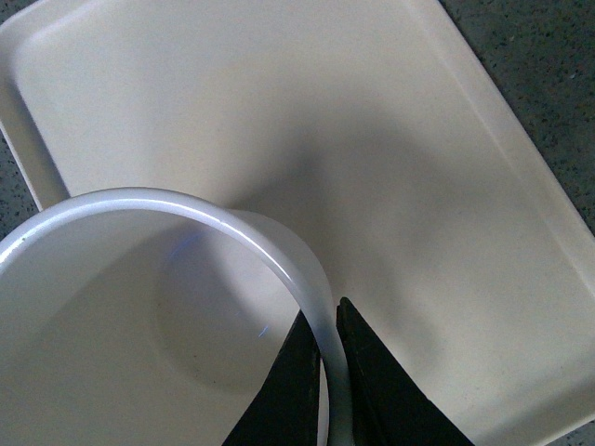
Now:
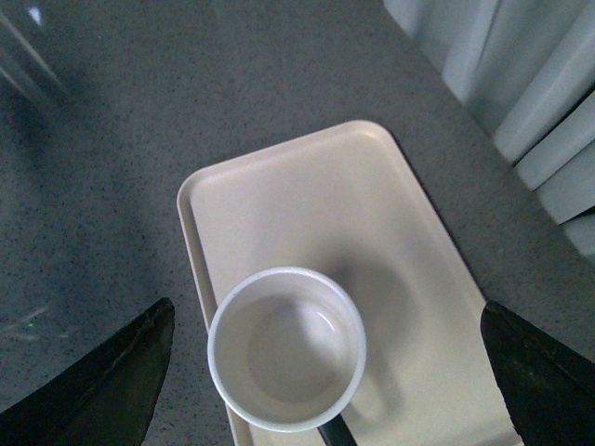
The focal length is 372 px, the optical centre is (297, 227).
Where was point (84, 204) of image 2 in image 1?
out of view
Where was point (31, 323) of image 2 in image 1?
out of view
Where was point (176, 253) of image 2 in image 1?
[14, 181]
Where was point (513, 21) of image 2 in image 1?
out of view
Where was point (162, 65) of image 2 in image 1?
out of view
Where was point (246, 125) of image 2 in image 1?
out of view
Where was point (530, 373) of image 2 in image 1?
on the gripper
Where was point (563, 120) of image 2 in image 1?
out of view
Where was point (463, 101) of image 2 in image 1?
out of view
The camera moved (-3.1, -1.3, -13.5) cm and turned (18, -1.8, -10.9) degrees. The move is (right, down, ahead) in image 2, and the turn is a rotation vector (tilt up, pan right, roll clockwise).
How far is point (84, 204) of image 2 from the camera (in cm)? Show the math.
Match in image 1: out of view, so can't triangulate
Estimated depth ≈ 35.8 cm
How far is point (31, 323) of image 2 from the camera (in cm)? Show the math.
Match in image 1: out of view, so can't triangulate
Estimated depth ≈ 31.1 cm
